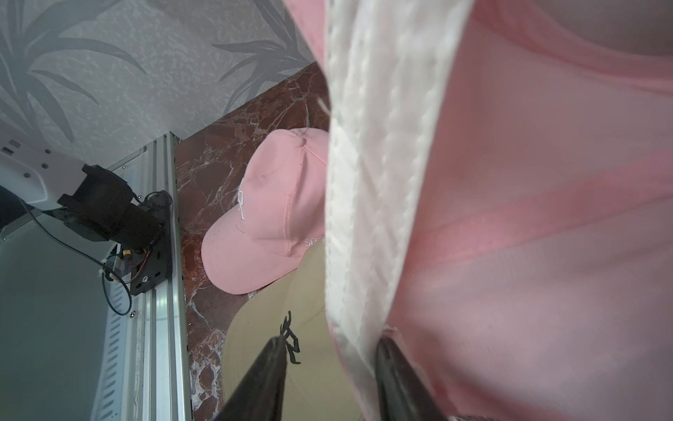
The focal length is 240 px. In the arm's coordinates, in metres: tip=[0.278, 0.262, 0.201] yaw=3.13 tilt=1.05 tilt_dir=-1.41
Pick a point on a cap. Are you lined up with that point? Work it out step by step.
Cap: at (256, 244)
Where the gripper would land if lowered straight down: (380, 364)
Gap right in the image: about -0.147 m
Gap up in the image: about 0.127 m
Image right, in the arm's axes = (cos(yaw), sin(yaw)) = (cos(3.13), sin(3.13)) = (-1.000, 0.012)
Image up, in the arm's axes = (-sin(yaw), cos(yaw)) = (-0.012, -1.000)
Move = gap right * image right + gap up * image up = -0.147 * (-1.000, 0.012) + 0.127 * (-0.012, -1.000) = (0.145, -0.129) m
Target = tip + move = (0.278, 0.262) + (0.145, -0.129) = (0.423, 0.133) m
Distance to move = sqrt(0.145^2 + (-0.129)^2) = 0.194 m
Lined up (within 0.02 m)? 0.194 >= 0.02, so no
